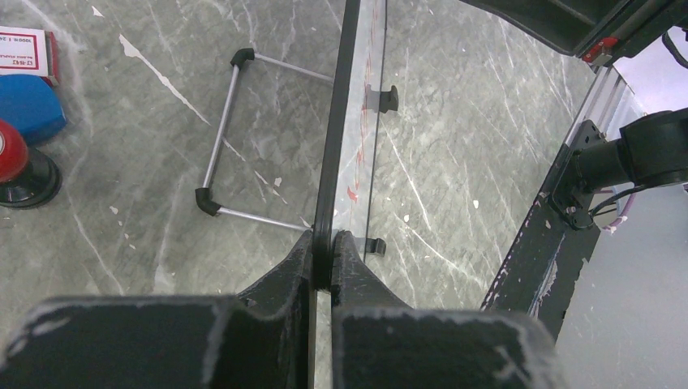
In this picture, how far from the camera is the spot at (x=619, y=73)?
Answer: I'd estimate 26.3 inches.
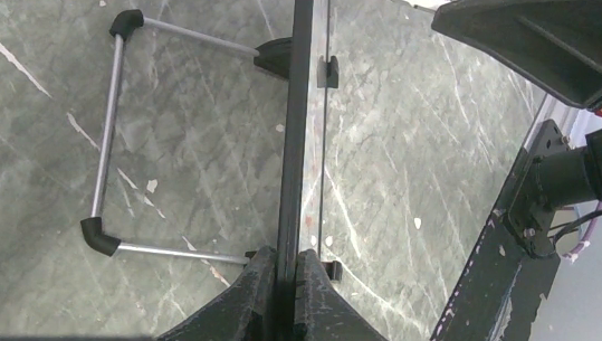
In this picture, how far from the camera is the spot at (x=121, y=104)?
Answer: I'd estimate 12.0 inches.
